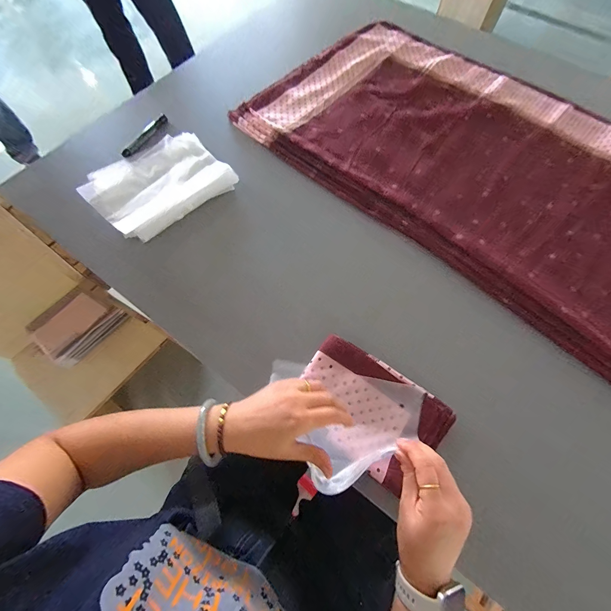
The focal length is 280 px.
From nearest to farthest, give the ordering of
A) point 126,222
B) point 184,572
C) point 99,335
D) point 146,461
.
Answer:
point 184,572
point 146,461
point 126,222
point 99,335

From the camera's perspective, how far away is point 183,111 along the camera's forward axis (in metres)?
0.98

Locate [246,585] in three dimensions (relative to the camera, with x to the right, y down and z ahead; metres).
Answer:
(-0.058, 0.276, 0.279)

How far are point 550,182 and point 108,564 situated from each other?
89.9cm

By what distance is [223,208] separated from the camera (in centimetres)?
64.9

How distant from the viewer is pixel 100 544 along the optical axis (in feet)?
0.78

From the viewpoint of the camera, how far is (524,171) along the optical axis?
1.995ft

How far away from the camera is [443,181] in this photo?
1.993 ft

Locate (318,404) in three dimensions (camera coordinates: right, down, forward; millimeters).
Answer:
(16, 116, 331)

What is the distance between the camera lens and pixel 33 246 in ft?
2.60

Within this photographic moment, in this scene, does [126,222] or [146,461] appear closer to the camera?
[146,461]

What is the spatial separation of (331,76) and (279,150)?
29.9 cm

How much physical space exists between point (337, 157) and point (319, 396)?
53.5 centimetres

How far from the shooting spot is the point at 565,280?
52.1 centimetres

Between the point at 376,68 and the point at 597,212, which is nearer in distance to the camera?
the point at 597,212

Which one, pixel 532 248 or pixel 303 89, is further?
pixel 303 89

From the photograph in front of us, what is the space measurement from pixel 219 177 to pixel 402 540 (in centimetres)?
68.5

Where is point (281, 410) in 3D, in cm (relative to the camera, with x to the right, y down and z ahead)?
(-2.7, 11.7, 31.5)

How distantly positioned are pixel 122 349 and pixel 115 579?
84.7 cm

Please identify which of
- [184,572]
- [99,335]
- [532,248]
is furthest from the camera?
[99,335]

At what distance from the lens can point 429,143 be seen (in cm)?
64.5

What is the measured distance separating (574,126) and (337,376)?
2.638ft

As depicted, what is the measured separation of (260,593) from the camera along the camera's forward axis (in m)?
0.28
